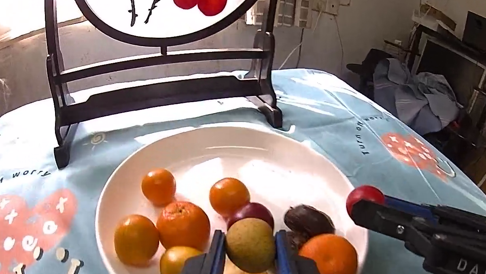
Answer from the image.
Question: For the white oval plate @ (313, 159) to reach the yellow-green round fruit @ (251, 245), which depth direction relative to the camera is needed: farther or closer?
Answer: closer

Question: Is the brown wrinkled fruit @ (307, 220) a place that the yellow-green round fruit @ (251, 245) reaches by moving closer to the camera or farther from the camera?
Answer: farther

Question: With respect to the picture, does the white oval plate @ (313, 159) head down or up to reach the brown wrinkled fruit @ (307, 220)?
Answer: down

Question: In the image, is the yellow-green round fruit @ (251, 245) down or up with respect to the white oval plate @ (313, 159)?
Answer: down

